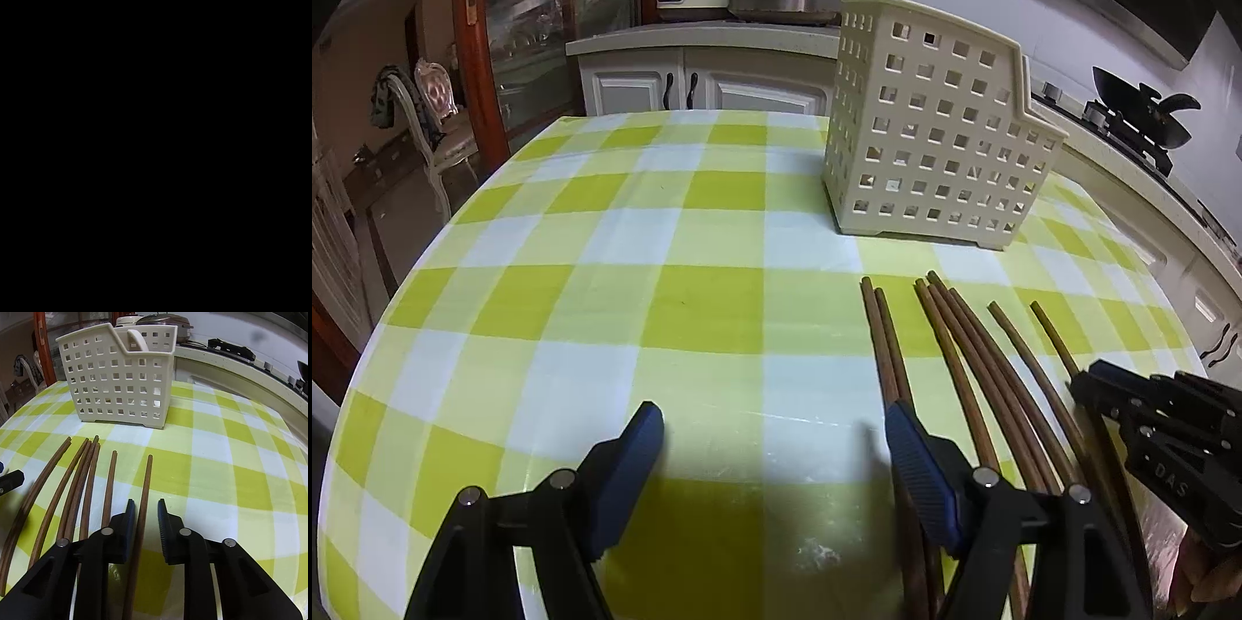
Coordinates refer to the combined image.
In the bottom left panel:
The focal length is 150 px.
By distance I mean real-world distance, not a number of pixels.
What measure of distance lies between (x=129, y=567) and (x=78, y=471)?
0.114 metres

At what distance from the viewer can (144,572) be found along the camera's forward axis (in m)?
0.094

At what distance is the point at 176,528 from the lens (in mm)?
85

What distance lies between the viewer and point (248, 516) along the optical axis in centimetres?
12.5

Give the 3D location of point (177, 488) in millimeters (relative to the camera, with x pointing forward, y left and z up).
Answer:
(146, -23, -22)

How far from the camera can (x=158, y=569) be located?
97 mm

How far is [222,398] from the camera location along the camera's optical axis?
0.301 meters

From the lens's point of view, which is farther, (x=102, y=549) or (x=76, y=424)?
(x=76, y=424)

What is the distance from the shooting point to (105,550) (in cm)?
6.2

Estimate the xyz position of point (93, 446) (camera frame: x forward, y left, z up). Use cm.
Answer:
(17.5, 7.6, 2.5)

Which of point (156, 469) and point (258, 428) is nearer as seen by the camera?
point (156, 469)

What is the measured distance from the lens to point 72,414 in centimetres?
23.6

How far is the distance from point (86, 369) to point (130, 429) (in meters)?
0.108

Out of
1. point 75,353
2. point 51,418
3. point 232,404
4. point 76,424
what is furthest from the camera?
point 232,404

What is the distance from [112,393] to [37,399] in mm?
377

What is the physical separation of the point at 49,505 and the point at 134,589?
0.388ft

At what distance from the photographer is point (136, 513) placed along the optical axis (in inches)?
5.02
